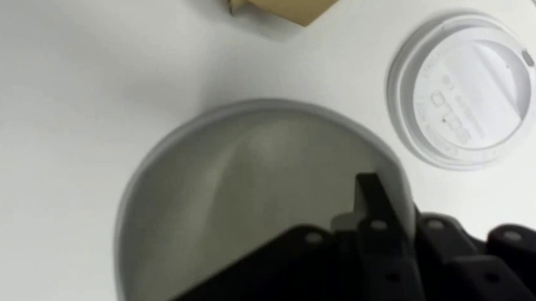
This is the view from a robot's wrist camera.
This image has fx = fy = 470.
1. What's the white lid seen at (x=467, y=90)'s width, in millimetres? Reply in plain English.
In reality, the white lid seen at (x=467, y=90) is 83 millimetres wide.
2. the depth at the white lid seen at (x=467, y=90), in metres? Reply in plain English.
Looking through the camera, the white lid seen at (x=467, y=90) is about 0.264 metres away.
